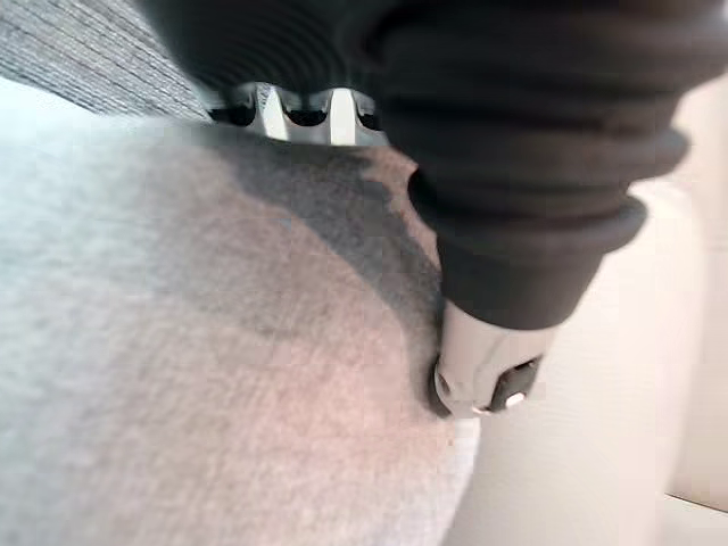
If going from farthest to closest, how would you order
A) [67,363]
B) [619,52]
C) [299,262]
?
[299,262] > [67,363] > [619,52]

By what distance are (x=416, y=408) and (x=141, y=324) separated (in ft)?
0.225

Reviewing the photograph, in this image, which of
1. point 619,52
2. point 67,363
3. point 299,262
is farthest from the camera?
point 299,262

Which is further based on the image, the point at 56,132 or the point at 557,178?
the point at 56,132

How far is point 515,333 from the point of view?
0.073 metres

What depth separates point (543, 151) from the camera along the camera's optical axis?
0.051 meters

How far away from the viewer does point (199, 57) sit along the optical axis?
0.237 feet

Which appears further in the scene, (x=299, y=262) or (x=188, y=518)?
(x=299, y=262)

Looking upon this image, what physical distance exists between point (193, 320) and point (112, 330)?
1.5 centimetres

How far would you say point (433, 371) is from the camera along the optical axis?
93 millimetres

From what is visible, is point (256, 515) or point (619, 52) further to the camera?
point (256, 515)

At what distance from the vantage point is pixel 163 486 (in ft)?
0.217

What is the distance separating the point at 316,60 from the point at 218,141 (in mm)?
39

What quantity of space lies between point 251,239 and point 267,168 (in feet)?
0.066

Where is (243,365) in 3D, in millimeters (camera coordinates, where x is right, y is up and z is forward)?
(-29, -19, 78)

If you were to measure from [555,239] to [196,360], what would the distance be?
0.075 metres

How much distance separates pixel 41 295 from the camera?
0.225 feet

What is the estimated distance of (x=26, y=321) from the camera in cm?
6.6

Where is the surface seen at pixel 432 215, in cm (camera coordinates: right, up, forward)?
(1.1, 1.3, 6.5)

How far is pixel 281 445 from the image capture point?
7.8 centimetres

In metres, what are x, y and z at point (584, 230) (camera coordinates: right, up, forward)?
(0.035, 0.009, 0.058)

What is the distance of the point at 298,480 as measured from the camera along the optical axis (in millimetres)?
79

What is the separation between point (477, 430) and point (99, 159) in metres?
0.122
